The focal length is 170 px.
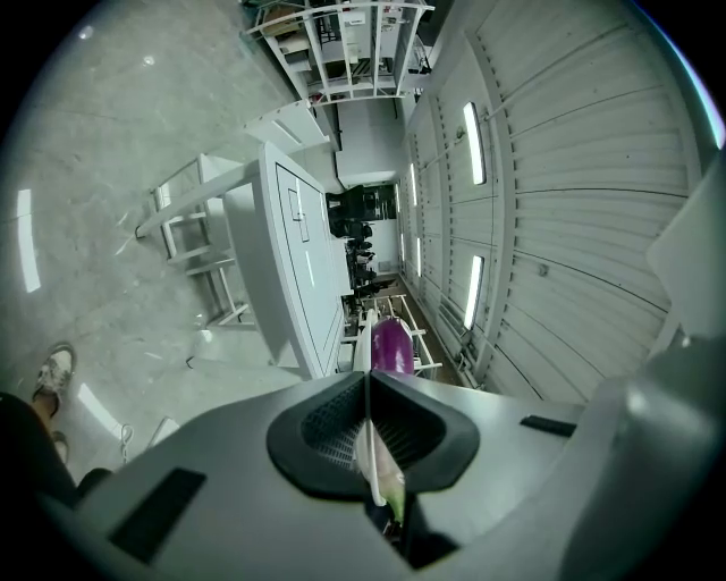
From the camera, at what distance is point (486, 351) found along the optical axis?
7.377 feet

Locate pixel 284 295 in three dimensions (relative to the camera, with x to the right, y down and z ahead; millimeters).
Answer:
(-200, 15, 404)

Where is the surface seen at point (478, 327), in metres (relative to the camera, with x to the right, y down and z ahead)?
(1.996, 0.668, 2.667)

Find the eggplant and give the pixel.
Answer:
(393, 343)

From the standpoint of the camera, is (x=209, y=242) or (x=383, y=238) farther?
(x=383, y=238)

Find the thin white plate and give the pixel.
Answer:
(363, 338)

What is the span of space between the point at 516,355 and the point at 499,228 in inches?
66.75

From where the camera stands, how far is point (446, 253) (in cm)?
353.7

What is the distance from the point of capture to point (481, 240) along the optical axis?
2.416 metres

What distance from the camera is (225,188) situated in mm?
354

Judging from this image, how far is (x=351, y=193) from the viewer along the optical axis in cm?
212.5

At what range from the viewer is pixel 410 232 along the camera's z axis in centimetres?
461.8

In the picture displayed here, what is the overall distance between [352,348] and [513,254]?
288.5 centimetres

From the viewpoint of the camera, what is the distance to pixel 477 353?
2.663 metres

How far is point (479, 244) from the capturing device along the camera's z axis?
2.497 meters

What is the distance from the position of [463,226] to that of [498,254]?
1.343 meters

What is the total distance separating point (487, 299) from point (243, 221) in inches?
120.18

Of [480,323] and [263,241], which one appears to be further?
[480,323]

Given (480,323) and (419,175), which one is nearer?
(480,323)
